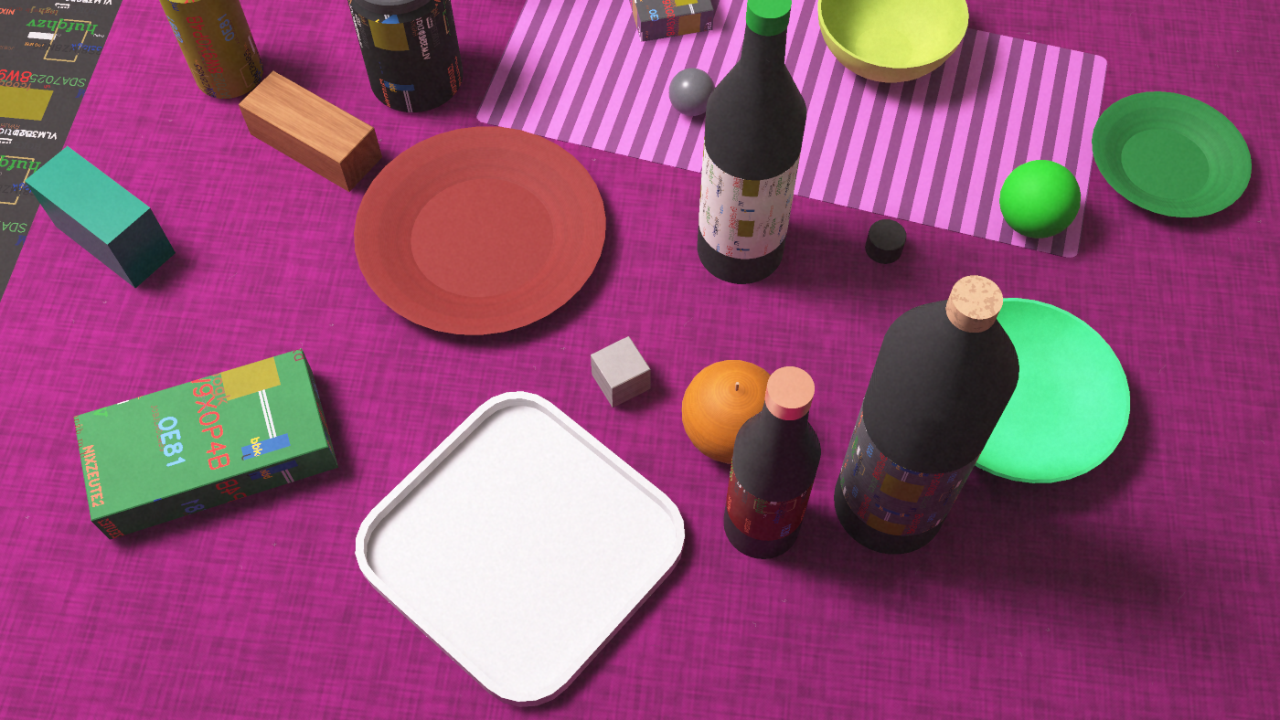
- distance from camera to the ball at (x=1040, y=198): 111.1 cm
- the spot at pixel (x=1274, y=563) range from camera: 102.2 cm
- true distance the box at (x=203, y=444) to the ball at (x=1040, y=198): 70.9 cm
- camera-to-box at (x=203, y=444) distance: 102.6 cm
